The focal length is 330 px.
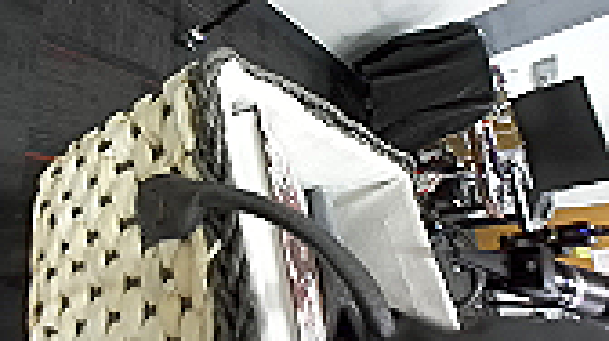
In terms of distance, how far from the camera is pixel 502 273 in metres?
0.39

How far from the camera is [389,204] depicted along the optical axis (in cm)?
47.0

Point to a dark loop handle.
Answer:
[226, 204]

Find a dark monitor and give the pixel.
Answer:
[556,132]

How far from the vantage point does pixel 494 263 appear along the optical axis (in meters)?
0.39

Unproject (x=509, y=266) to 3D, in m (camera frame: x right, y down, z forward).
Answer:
(0.250, 0.104, 0.386)

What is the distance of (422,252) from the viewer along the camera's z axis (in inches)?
17.19

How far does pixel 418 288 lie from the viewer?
1.403 feet

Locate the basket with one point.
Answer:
[92, 244]

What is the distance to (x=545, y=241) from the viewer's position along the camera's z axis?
0.39 metres

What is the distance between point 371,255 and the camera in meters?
0.46

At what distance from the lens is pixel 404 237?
0.45 m

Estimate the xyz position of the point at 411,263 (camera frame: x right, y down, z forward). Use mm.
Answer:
(150, 113, 439)
